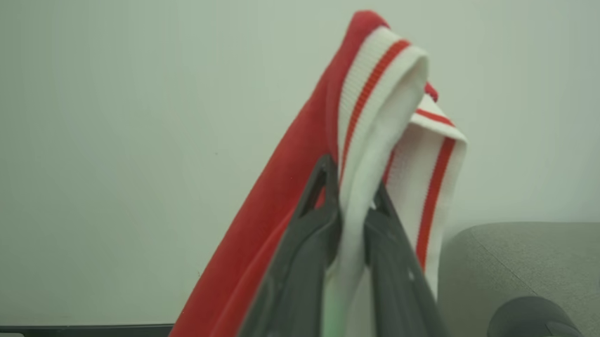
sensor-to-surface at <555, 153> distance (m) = 0.713
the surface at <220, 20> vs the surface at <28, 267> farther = surface at <28, 267>
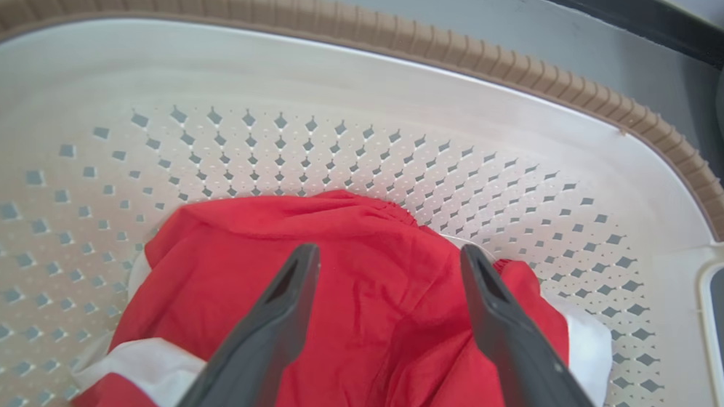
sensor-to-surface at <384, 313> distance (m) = 0.199
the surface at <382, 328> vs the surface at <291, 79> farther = surface at <382, 328>
